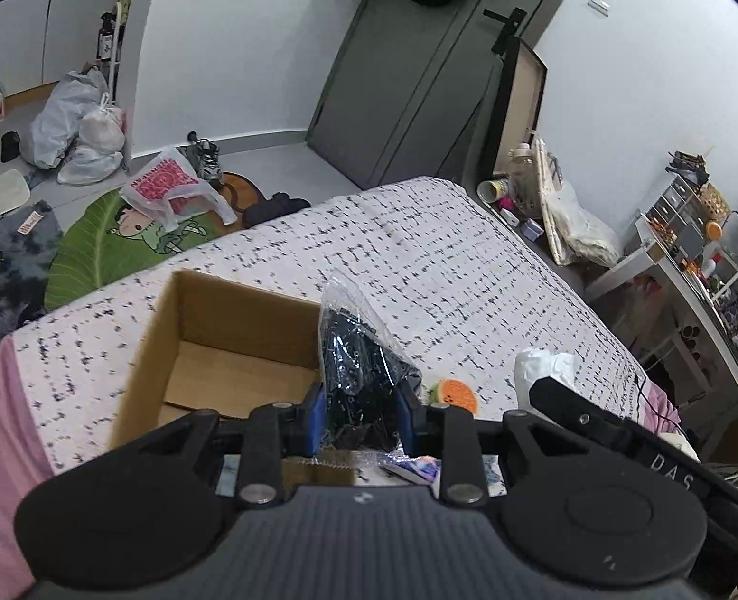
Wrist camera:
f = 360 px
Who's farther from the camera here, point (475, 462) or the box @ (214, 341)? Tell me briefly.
The box @ (214, 341) sits farther back.
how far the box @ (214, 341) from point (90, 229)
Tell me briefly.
Estimated: 90.2 centimeters.
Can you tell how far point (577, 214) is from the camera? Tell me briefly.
I'd say 85.8 centimeters.
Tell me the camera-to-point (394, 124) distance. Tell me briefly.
134.6 centimeters.
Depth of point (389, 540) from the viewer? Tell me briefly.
Somewhere near 4.8 centimeters.
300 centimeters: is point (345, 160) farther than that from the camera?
no
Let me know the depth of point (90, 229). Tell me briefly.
Roughly 81.3 centimeters from the viewpoint.
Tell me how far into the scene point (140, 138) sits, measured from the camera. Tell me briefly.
About 97.7 centimeters from the camera.
